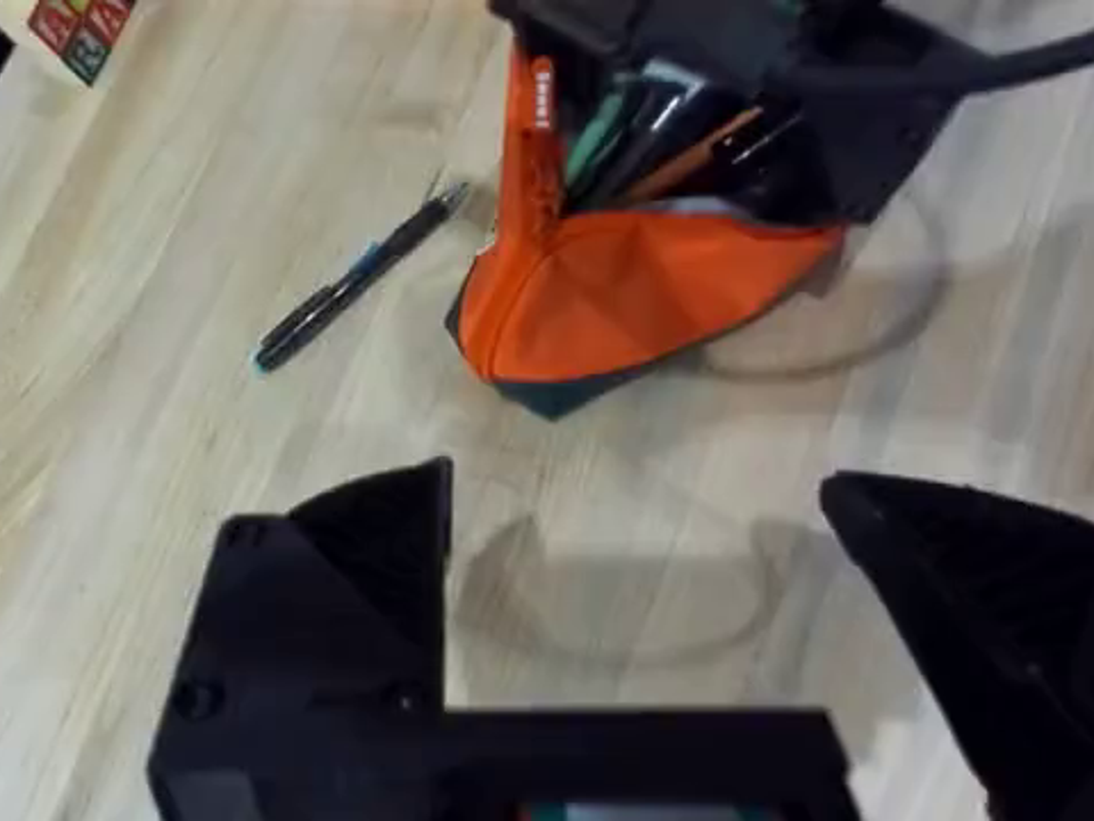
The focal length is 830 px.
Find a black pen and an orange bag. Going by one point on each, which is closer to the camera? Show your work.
Black pen: at (313, 315), depth ≈ 43.4 cm
Orange bag: at (602, 288), depth ≈ 33.9 cm
Compare the depths: 33.9 < 43.4
Closer to the camera: orange bag
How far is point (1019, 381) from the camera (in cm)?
36.0
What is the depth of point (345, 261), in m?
0.447
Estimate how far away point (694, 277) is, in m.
0.345
